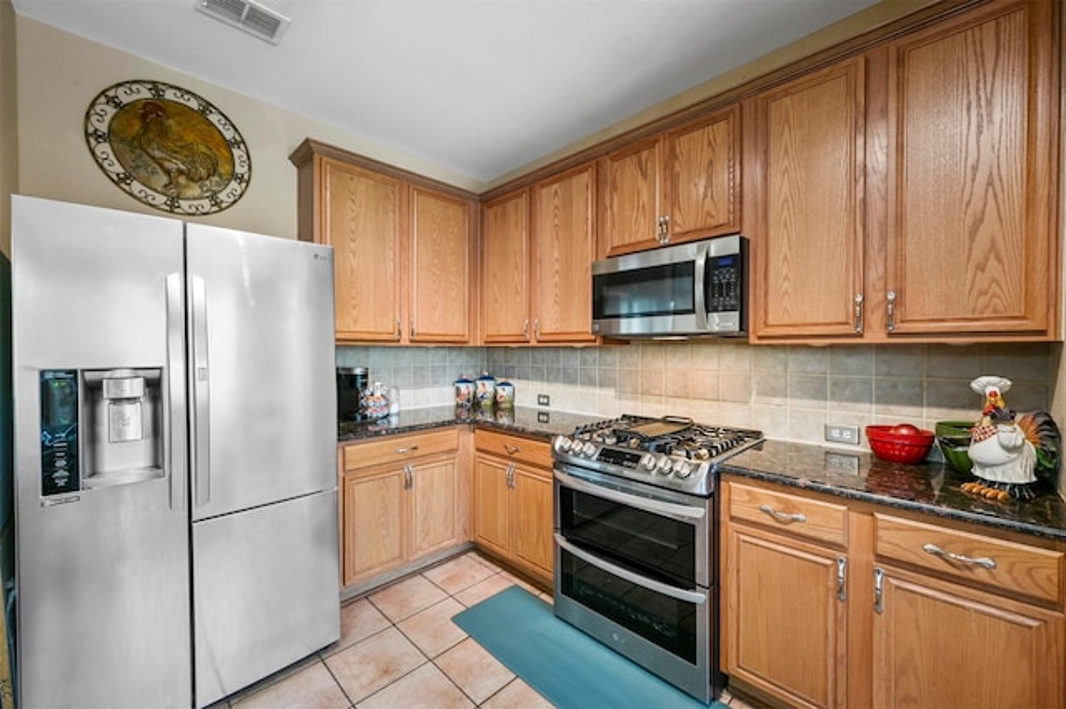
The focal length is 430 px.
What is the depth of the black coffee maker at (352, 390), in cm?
252.1
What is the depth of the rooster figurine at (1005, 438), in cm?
125.4
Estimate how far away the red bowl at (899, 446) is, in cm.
157.7
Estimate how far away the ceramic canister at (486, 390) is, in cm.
310.4
